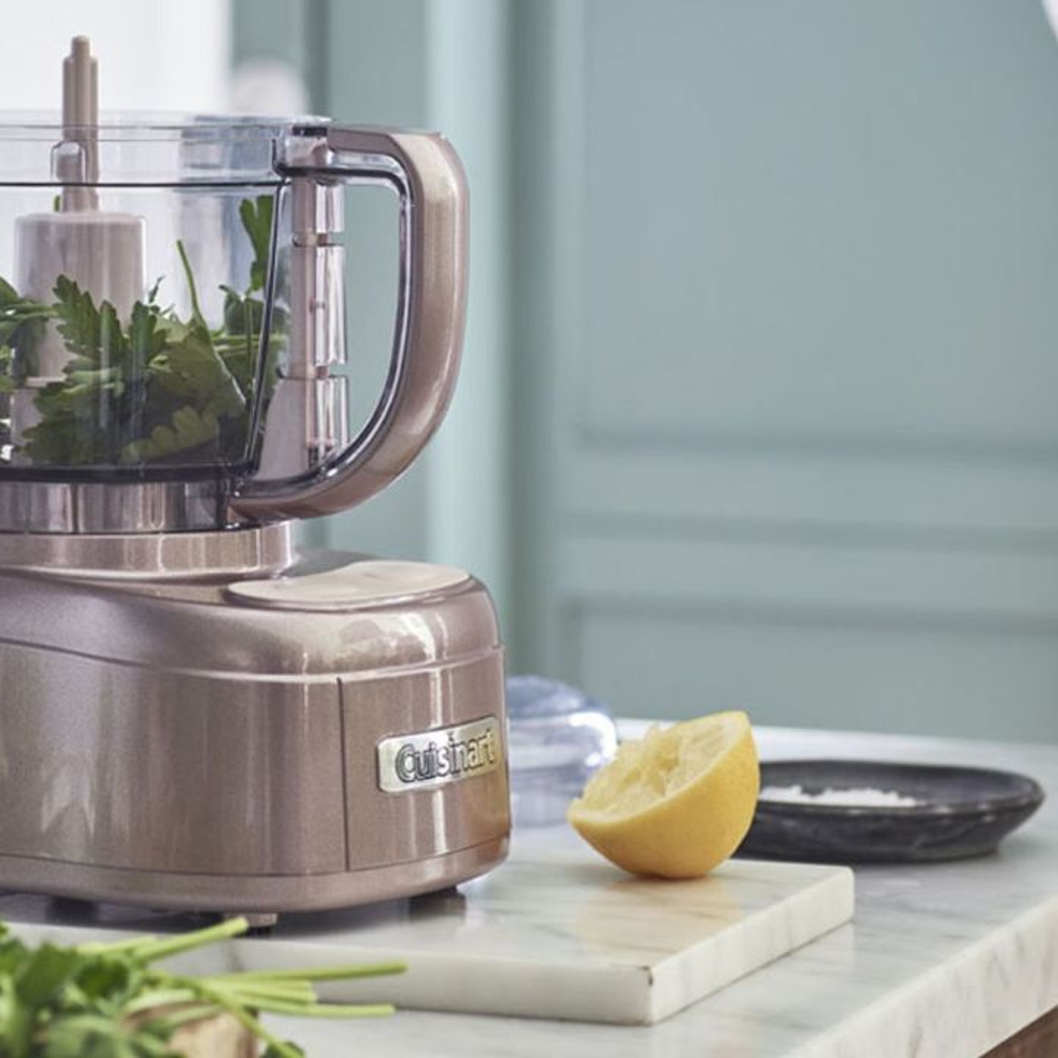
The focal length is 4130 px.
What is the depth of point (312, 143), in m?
1.291
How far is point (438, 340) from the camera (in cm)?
127.8
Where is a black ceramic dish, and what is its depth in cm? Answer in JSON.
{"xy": [889, 829], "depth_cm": 145.4}
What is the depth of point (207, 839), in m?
1.267
